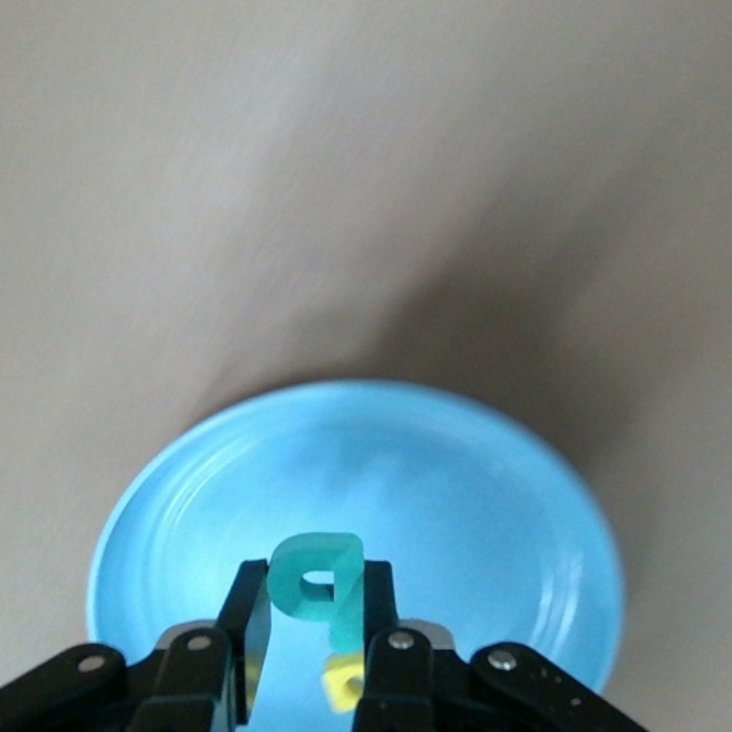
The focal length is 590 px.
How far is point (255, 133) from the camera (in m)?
0.190
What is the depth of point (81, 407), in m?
0.217
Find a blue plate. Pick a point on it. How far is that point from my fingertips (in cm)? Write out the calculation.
Where the fingertips would meet: pixel (313, 596), depth ≈ 16.4 cm
Blue plate: pixel (493, 534), depth ≈ 22.0 cm
Forward = object depth − fingertip depth = 22.0 − 16.4 = 5.6 cm
Right of the fingertips ≈ 6.3 cm
Down from the fingertips ≈ -0.2 cm
Total distance = √(forward² + right² + down²) = √(5.6² + 6.3² + (-0.2)²) = 8.4 cm
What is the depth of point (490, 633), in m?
0.235
